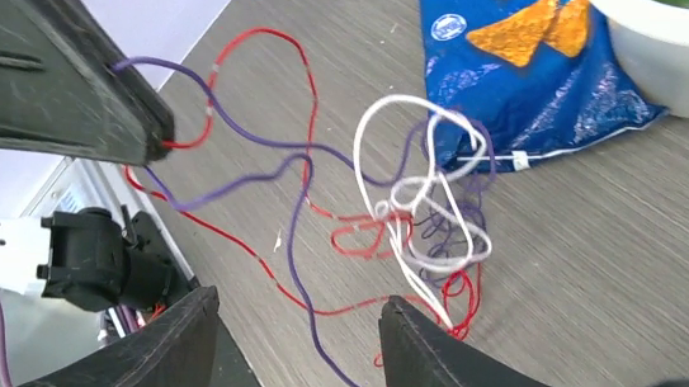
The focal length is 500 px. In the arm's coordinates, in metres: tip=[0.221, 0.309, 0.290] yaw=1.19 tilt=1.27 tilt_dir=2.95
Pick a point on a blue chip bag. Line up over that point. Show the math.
Blue chip bag: pixel (520, 52)
Where the gripper would land: (489, 371)
Error right in the image ≈ 0.058 m
Error up in the image ≈ 0.239 m
Image right, in the arm's axes = (cos(yaw), sin(yaw)) = (cos(1.19), sin(1.19)) = (0.372, 0.928)
Image up, in the arm's axes = (-sin(yaw), cos(yaw)) = (-0.928, 0.372)
Move = error right × image right + error up × image up = 0.058 × (0.372, 0.928) + 0.239 × (-0.928, 0.372) = (-0.200, 0.143) m
New position = tip + move = (0.221, 0.309) + (-0.200, 0.143) = (0.021, 0.452) m
Length of the move = √((-0.200)² + 0.143²) = 0.246 m
Lined up before the move (within 0.02 m)? 0.246 ≥ 0.02, so no
